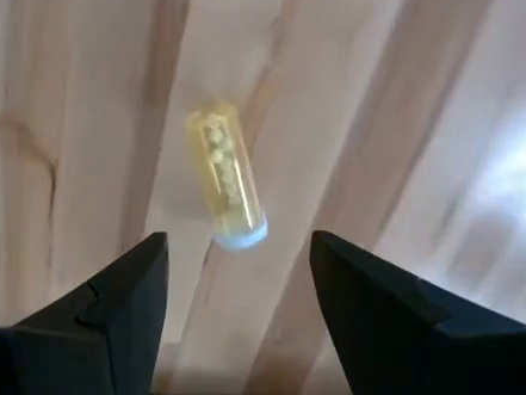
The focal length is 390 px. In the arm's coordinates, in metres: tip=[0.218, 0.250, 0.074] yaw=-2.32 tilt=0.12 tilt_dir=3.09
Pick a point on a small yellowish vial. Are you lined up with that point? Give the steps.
Small yellowish vial: at (226, 177)
Going straight down, the gripper lands at: (219, 146)
Gap right in the picture ≈ 0.004 m
Gap up in the picture ≈ -0.017 m
Picture right, in the arm's axes = (cos(yaw), sin(yaw)) = (cos(-2.32), sin(-2.32)) = (-0.681, -0.732)
Picture up, in the arm's axes = (-sin(yaw), cos(yaw)) = (0.732, -0.681)
Move = gap right × picture right + gap up × picture up = 0.004 × (-0.681, -0.732) + (-0.017) × (0.732, -0.681) = (-0.015, 0.009) m
Target = tip + move = (0.218, 0.250) + (-0.015, 0.009) = (0.203, 0.259) m
Distance to move = √((-0.015)² + 0.009²) = 0.017 m
Lined up (within 0.02 m)? 0.017 < 0.02, so yes
